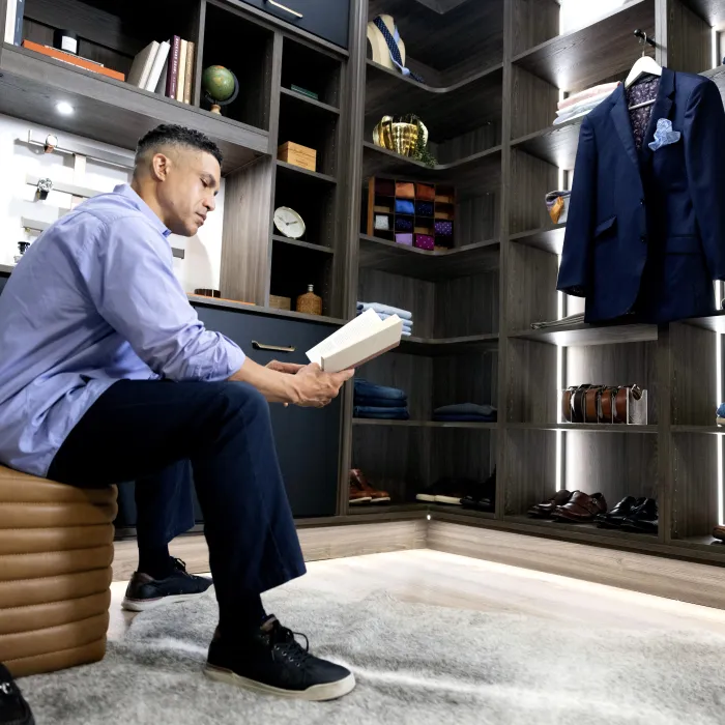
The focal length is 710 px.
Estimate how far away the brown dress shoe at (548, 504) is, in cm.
283.4
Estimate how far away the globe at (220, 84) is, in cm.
284.7
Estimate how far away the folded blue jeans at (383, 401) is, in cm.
319.7
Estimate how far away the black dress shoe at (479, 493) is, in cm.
305.7
